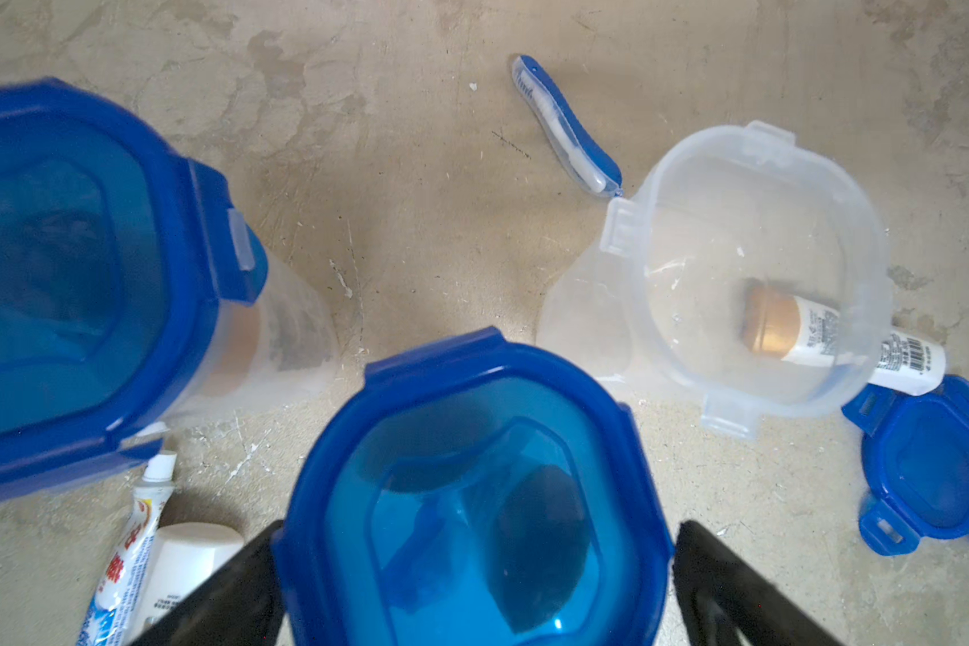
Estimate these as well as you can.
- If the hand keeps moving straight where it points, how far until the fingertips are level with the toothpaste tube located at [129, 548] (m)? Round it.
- 0.06 meters forward.
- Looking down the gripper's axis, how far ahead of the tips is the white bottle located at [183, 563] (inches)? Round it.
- Estimated 2 inches.
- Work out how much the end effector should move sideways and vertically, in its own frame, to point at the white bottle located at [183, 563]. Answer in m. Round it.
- Aligning the claw with the white bottle located at [183, 563] in the gripper's frame takes 0.15 meters left and 0.09 meters down.
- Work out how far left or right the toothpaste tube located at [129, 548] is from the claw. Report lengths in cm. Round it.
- Looks like 18 centimeters left.
